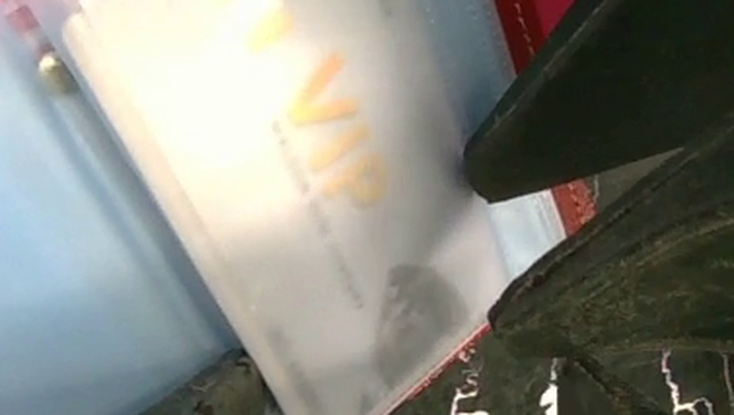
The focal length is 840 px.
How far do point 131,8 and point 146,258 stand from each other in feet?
0.12

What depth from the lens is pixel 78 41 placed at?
0.395 ft

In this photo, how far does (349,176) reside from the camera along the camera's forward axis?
0.14 meters

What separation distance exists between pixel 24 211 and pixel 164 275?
0.075ft

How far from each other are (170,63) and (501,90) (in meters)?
0.06

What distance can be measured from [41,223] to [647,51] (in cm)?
9.6

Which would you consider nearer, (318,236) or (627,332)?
(627,332)

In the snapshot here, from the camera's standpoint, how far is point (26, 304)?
0.406 feet

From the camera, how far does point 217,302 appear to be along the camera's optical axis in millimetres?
139

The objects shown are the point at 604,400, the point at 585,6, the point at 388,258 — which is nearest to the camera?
the point at 604,400

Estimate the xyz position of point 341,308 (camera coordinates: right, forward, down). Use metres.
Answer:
(-0.004, 0.150, 0.018)

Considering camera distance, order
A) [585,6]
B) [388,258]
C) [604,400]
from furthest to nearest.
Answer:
[388,258], [585,6], [604,400]

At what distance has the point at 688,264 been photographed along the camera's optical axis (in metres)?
0.11

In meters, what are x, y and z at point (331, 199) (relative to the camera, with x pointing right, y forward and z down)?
(-0.006, 0.144, -0.001)

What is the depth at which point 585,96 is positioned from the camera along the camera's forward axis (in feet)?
0.46

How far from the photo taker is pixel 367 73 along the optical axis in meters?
0.14

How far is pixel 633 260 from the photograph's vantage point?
0.362 feet

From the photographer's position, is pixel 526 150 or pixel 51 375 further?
pixel 526 150

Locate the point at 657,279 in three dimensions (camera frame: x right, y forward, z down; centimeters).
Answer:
(4.0, 11.4, 1.0)

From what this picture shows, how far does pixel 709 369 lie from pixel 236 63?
6.47 inches

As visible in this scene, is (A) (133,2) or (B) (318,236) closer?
(A) (133,2)

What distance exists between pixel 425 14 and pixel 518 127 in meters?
0.03

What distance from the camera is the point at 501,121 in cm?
14.6
